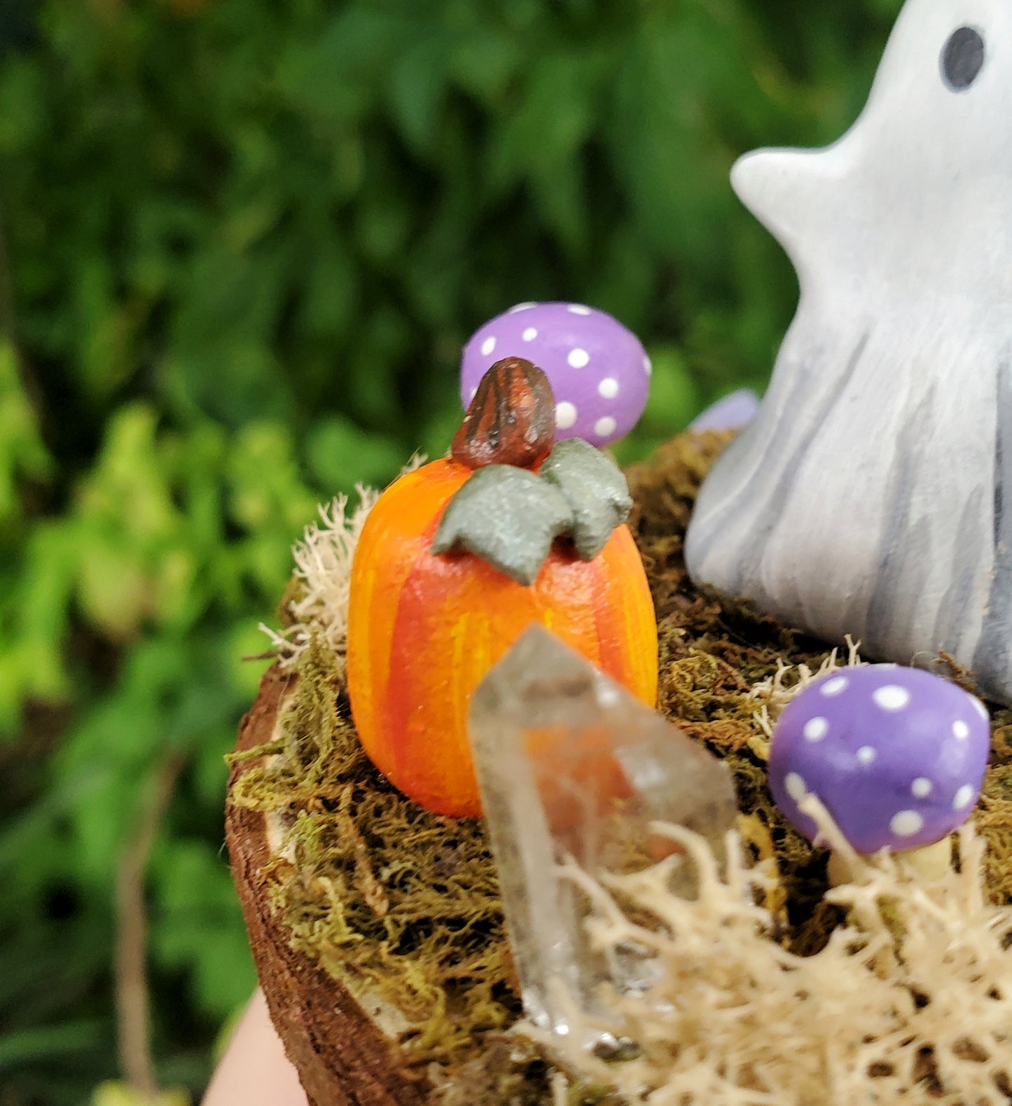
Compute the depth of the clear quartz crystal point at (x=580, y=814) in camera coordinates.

12.0 centimeters

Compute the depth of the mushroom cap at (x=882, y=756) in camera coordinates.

11.9 centimeters

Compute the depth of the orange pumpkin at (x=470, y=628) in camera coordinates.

13.4 centimeters

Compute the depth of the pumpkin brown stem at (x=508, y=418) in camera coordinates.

13.6 centimeters

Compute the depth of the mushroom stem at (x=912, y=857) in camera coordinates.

12.8 centimeters

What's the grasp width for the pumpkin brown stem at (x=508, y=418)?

0.8 centimeters

